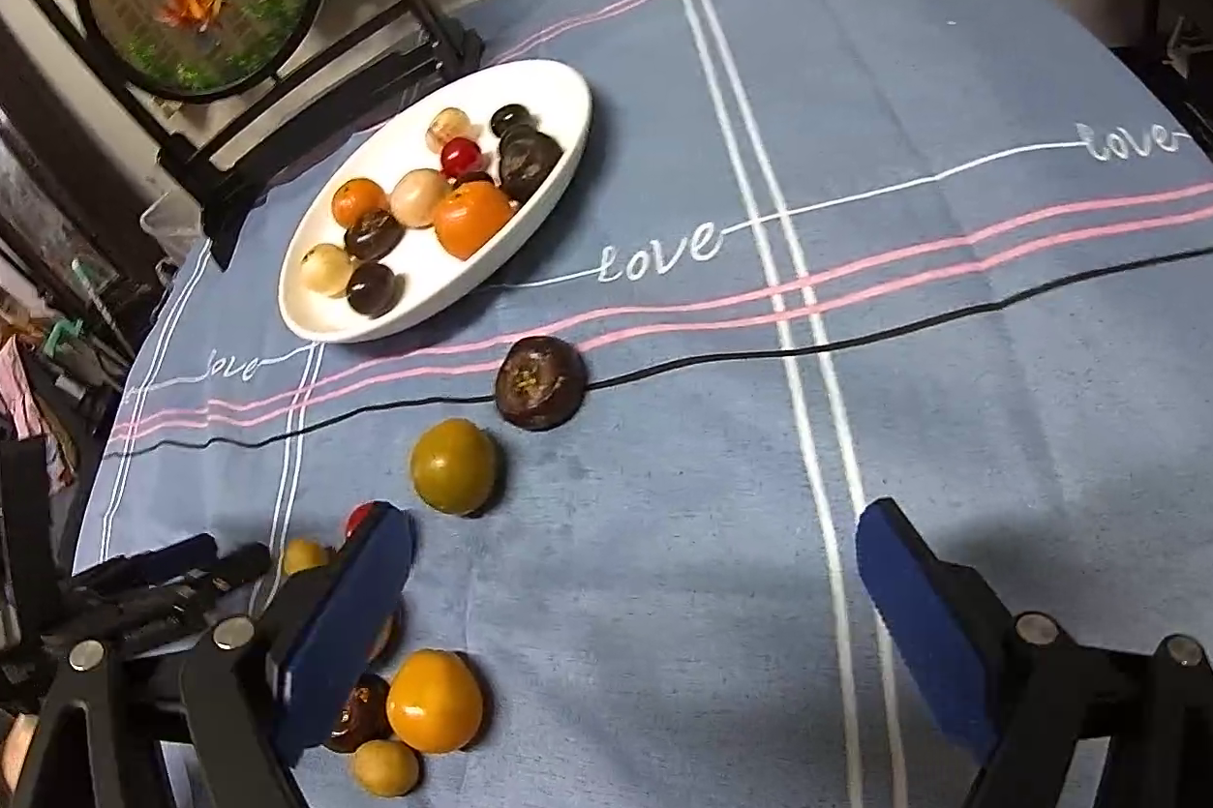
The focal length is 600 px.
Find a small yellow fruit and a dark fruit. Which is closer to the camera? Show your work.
Small yellow fruit: pixel (383, 767), depth: about 17.7 cm
Dark fruit: pixel (539, 382), depth: about 25.4 cm
Depths: 17.7 < 25.4
Answer: small yellow fruit
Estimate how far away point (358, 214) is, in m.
0.39
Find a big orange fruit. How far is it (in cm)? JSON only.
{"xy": [432, 702], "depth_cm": 17.9}
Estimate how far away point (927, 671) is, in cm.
7.6
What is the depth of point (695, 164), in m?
0.31
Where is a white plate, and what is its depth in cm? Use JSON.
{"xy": [550, 90], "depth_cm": 38.4}
